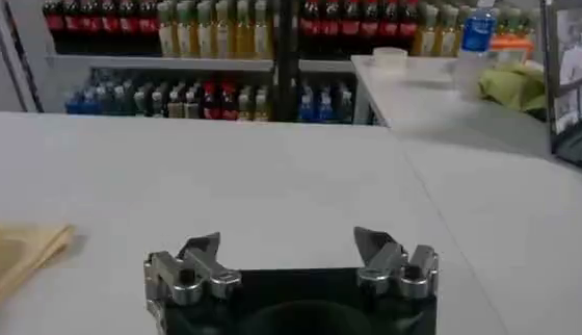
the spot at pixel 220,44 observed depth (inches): 50.8
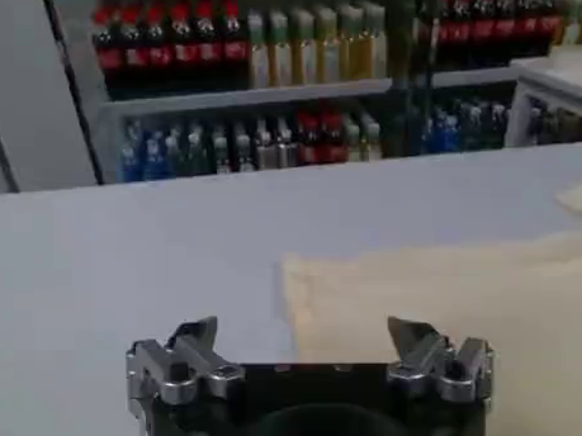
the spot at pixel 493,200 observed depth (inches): 19.7
